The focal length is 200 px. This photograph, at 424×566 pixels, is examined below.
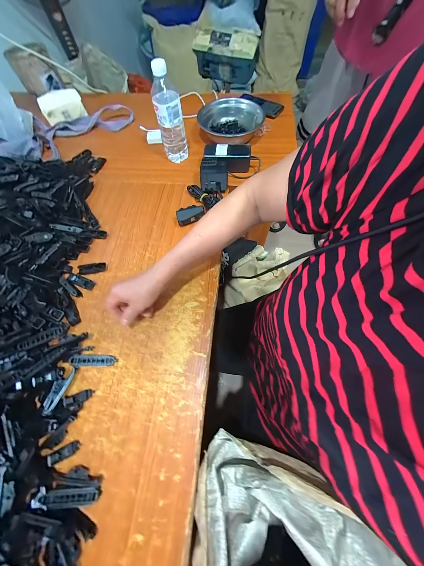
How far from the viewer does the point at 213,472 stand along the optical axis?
305 millimetres

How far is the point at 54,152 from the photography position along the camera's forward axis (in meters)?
0.624

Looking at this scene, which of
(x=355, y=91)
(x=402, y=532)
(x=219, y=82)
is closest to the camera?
(x=402, y=532)

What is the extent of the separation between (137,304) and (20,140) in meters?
0.717

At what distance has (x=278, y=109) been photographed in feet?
2.223

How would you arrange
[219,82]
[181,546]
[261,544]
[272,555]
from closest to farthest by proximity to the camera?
[181,546], [261,544], [272,555], [219,82]

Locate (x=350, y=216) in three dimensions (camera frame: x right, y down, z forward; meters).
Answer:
(0.126, -0.060, 0.180)

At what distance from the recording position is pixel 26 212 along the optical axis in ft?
1.560

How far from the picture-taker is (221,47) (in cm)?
78.9

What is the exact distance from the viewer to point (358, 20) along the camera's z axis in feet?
1.481

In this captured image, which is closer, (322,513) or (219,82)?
(322,513)

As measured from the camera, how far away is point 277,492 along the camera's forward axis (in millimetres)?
294

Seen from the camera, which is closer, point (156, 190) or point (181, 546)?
point (181, 546)

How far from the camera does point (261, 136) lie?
0.638 metres

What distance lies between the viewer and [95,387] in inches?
14.49

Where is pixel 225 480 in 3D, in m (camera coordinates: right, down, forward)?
(0.023, 0.337, 0.339)

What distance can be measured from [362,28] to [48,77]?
93.5 centimetres

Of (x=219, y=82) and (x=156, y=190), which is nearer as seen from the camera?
(x=156, y=190)

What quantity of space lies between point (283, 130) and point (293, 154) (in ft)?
1.644

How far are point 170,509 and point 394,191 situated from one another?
18.73 inches

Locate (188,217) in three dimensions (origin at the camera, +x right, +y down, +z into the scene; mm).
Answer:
(-59, -161, 489)

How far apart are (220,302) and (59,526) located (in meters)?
0.676

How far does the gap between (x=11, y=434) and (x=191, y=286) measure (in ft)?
1.239
